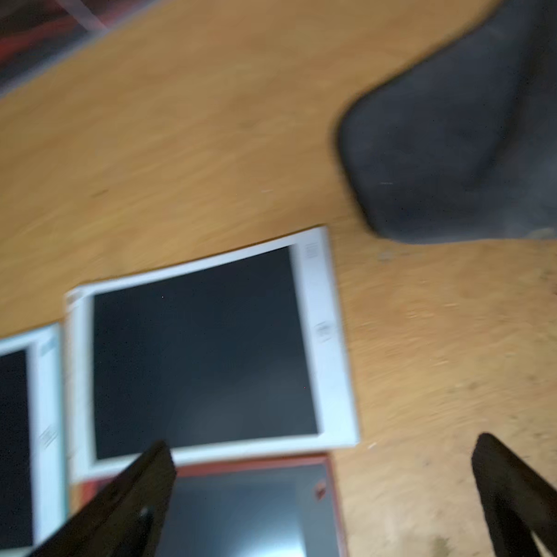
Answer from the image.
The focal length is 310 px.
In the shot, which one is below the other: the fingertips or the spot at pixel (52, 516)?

In the shot, the spot at pixel (52, 516) is below the fingertips.

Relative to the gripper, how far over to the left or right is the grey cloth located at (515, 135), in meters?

0.132 m to the right, approximately.

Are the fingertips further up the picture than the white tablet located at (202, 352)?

Nope.

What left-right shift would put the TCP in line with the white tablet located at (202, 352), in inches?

3.6 in to the left.

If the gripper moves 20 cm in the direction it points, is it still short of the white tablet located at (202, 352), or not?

nope

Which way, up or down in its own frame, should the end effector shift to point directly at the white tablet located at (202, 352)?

You'd move down.

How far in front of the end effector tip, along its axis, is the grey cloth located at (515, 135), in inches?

6.3 in more.

